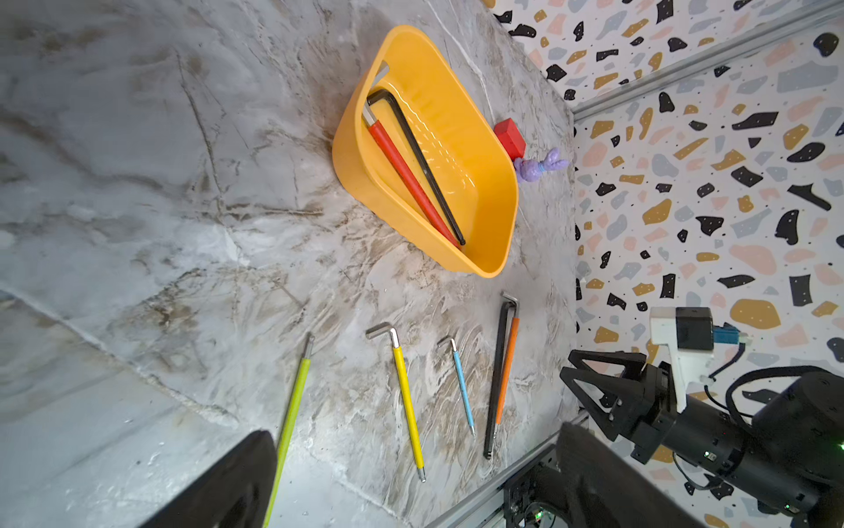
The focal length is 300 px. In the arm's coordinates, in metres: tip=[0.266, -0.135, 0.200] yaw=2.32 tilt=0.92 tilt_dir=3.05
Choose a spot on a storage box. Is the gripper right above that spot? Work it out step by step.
Storage box: at (352, 155)
Where the gripper would land: (246, 362)
Gap right in the image ≈ 0.057 m
Gap up in the image ≈ 0.156 m
Image right, in the arm's axes = (cos(yaw), sin(yaw)) = (cos(2.32), sin(2.32)) = (-0.681, 0.732)
Image up, in the arm's axes = (-sin(yaw), cos(yaw)) = (-0.732, -0.681)
Move = gap right × image right + gap up × image up = 0.057 × (-0.681, 0.732) + 0.156 × (-0.732, -0.681) = (-0.153, -0.065) m
Target = tip + move = (0.266, -0.135) + (-0.153, -0.065) = (0.113, -0.200) m
Length of the move = √((-0.153)² + (-0.065)²) = 0.166 m
Lined up (within 0.02 m)? 0.166 ≥ 0.02, so no
